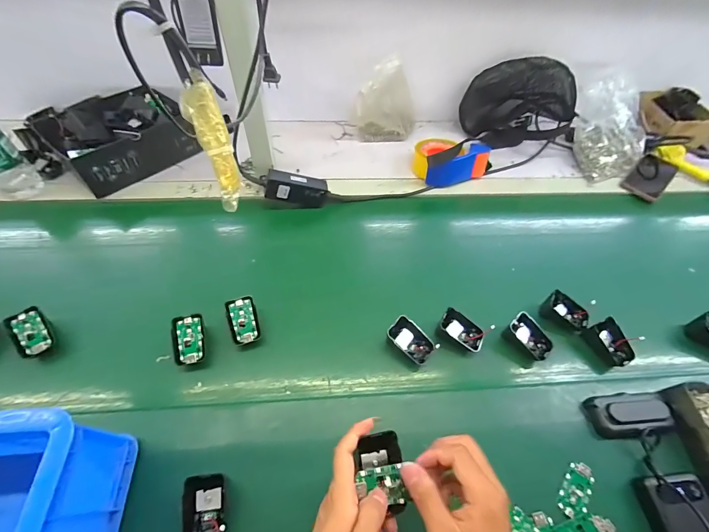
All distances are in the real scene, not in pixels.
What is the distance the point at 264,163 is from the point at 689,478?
30.03 inches

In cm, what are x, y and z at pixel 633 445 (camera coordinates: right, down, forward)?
(36.9, 23.7, 44.3)

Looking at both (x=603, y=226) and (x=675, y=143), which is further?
(x=675, y=143)

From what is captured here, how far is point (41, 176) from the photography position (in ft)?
2.206

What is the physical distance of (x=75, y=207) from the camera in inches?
33.17

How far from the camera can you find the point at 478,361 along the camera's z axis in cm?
52.1

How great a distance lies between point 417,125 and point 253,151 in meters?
0.471

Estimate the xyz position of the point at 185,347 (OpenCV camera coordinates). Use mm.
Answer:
(-242, 116, 478)

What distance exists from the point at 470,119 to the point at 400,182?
0.296 metres

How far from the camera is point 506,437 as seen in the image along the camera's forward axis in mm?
440

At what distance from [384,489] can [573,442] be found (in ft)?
0.999

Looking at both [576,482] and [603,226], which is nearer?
[576,482]

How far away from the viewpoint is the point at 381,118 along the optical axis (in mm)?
771

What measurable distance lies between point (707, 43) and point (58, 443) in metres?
1.702

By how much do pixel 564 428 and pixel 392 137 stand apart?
679mm

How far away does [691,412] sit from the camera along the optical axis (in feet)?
1.446

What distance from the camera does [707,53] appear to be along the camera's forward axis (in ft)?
3.309

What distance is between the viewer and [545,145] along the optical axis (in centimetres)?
83.0

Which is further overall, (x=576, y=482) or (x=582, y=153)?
(x=582, y=153)

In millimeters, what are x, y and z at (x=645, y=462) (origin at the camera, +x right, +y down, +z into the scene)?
(374, 252, 430)

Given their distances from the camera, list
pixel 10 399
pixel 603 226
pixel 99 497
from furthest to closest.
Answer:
pixel 603 226 → pixel 10 399 → pixel 99 497

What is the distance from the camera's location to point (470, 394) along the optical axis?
1.513ft

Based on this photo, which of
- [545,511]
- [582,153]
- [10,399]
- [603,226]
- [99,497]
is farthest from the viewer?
[582,153]
